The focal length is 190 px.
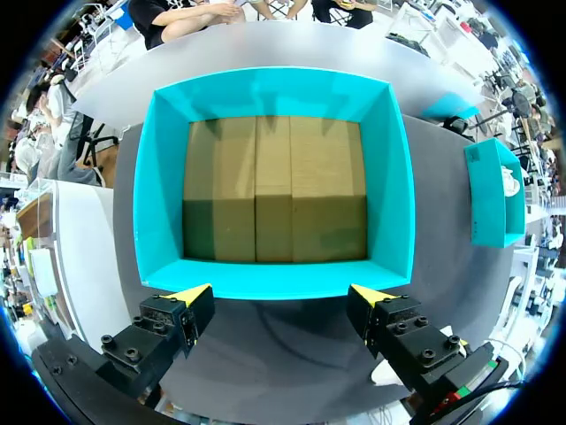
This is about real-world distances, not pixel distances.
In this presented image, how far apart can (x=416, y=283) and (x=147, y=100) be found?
1.310m

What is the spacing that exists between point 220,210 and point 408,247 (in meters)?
0.310

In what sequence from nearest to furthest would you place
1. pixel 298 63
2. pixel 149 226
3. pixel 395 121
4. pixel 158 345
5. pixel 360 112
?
pixel 158 345 < pixel 395 121 < pixel 149 226 < pixel 360 112 < pixel 298 63

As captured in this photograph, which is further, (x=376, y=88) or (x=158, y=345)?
(x=376, y=88)

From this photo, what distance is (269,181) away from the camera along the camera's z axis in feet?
1.087

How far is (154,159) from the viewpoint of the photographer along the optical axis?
229mm

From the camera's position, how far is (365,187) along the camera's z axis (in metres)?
0.333

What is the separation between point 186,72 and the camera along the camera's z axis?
22.41 inches

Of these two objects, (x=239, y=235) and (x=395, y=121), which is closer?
(x=395, y=121)

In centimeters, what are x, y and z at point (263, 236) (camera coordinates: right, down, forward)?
(-3.1, 3.5, 33.1)

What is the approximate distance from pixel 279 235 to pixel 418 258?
329 millimetres

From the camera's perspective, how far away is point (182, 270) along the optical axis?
0.259 metres

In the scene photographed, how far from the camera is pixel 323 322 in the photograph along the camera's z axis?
33.9cm

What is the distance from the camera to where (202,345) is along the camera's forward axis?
33.7 centimetres

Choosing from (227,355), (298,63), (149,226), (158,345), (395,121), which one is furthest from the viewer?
(298,63)

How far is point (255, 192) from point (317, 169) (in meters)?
0.120

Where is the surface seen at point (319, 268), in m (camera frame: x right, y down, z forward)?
(0.063, 0.085, 0.296)

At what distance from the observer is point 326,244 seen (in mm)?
332

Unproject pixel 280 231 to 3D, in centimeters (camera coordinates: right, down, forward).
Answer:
(-0.1, 2.6, 33.2)

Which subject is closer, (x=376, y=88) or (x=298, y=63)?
(x=376, y=88)

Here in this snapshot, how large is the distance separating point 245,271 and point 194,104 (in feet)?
0.997

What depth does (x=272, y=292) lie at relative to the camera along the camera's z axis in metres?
0.204

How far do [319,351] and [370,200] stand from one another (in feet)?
1.139
